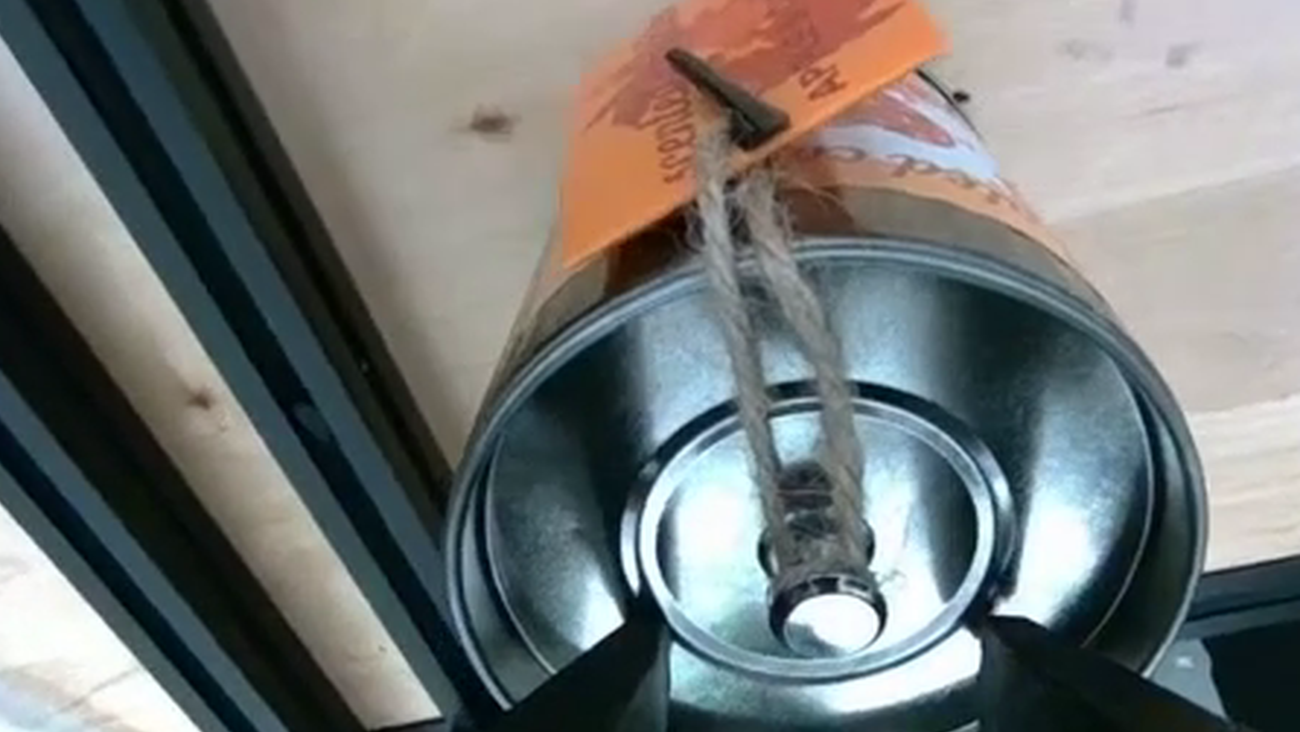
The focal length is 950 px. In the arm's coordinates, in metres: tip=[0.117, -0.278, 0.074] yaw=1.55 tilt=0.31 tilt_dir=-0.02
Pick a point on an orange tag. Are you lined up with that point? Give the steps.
Orange tag: at (808, 21)
Where the gripper would land: (814, 644)
Offset right in the image ~ 0.000 m
Offset up in the image ~ 0.058 m
Image right, in the arm's axes = (cos(yaw), sin(yaw)) = (cos(1.55), sin(1.55)) = (0.021, 1.000)
Image up, in the arm's axes = (-sin(yaw), cos(yaw)) = (-1.000, 0.021)
Move = offset right * image right + offset up * image up = 0.000 * (0.021, 1.000) + 0.058 * (-1.000, 0.021) = (-0.058, 0.001) m
Goal = tip + move = (0.117, -0.278) + (-0.058, 0.001) = (0.059, -0.277) m
Distance to move = sqrt((-0.058)**2 + 0.001**2) = 0.058 m
Lined up (within 0.02 m)? 0.058 >= 0.02, so no
